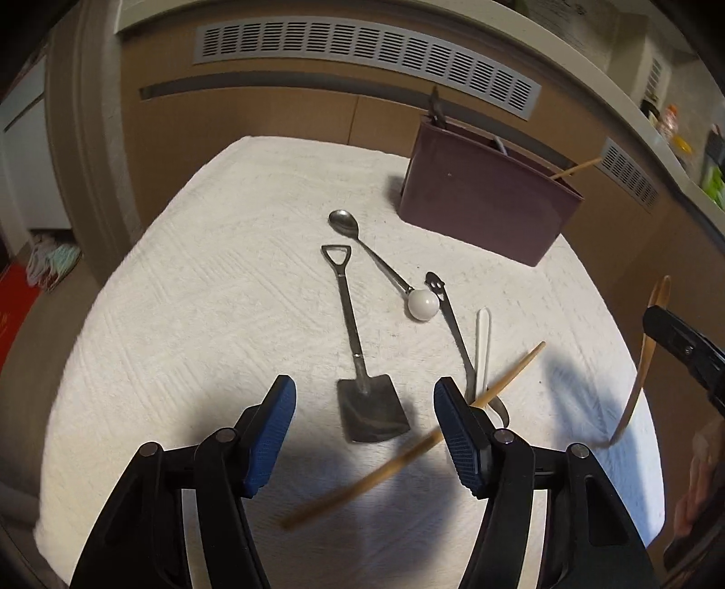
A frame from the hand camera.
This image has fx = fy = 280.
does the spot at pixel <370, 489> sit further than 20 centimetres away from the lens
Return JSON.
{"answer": false}
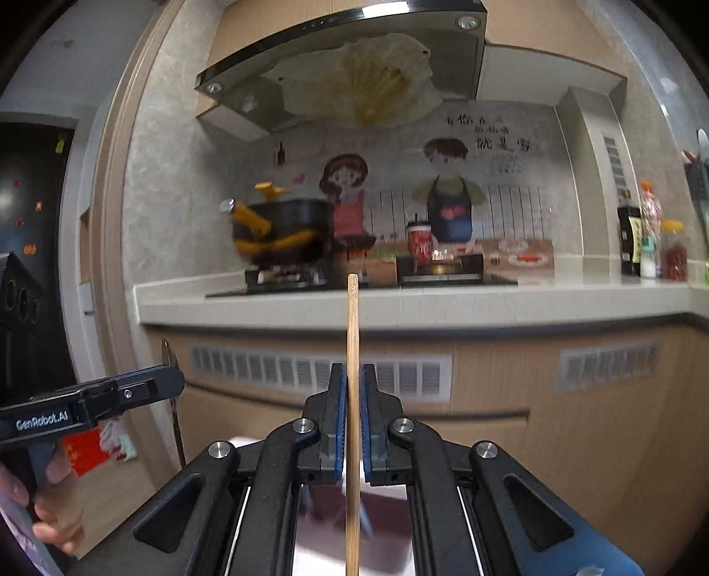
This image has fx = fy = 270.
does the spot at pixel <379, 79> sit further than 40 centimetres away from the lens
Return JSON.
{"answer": true}
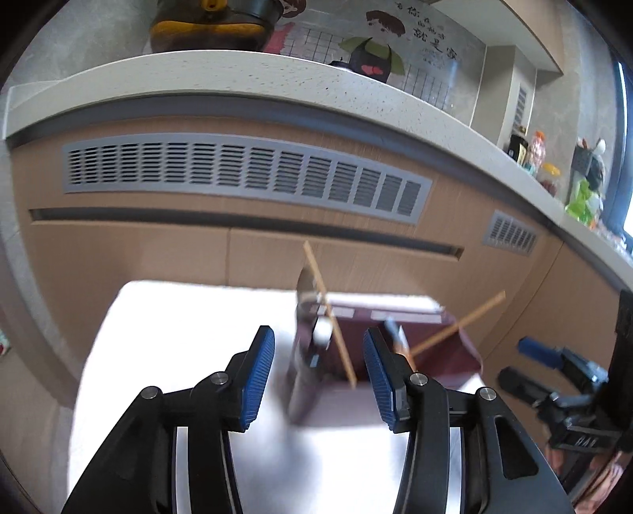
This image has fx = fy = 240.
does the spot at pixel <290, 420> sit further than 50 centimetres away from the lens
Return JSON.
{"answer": false}
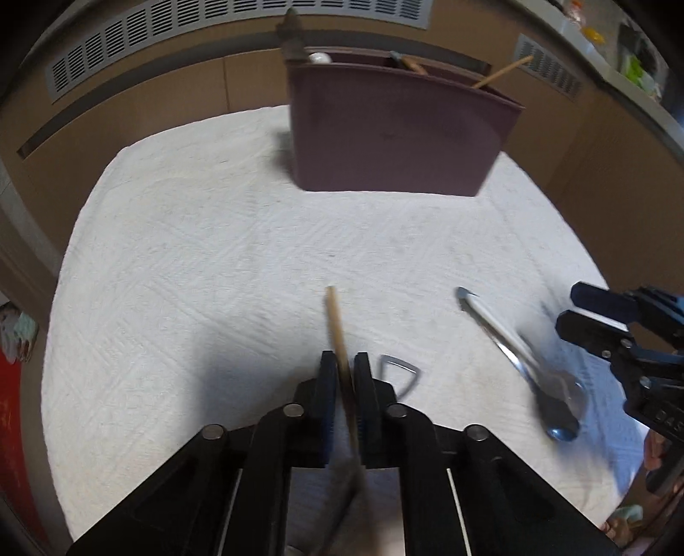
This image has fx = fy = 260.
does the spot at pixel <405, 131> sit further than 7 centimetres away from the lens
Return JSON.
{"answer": true}
